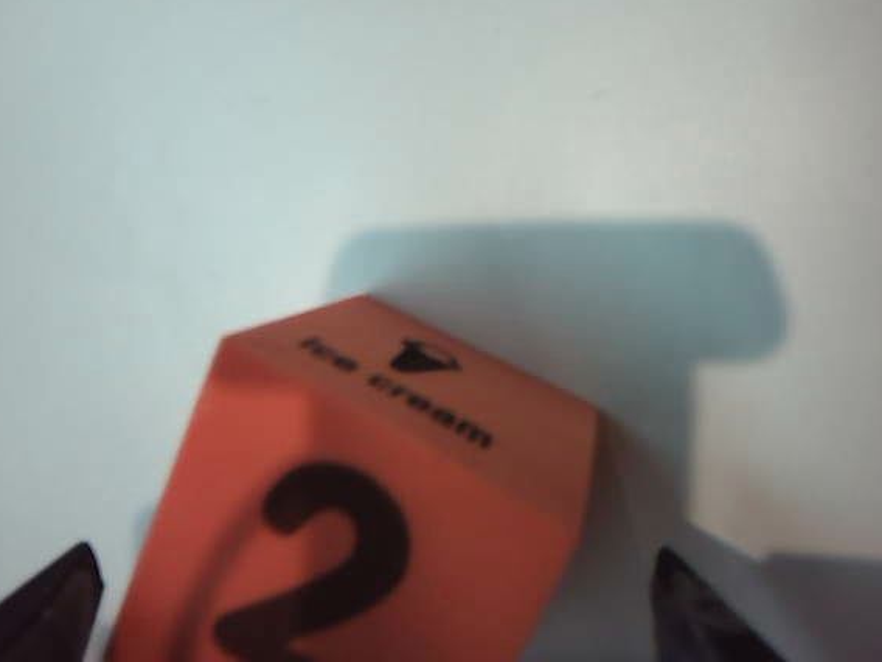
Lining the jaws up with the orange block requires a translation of 0.2 centimeters to the right and 1.6 centimeters up.
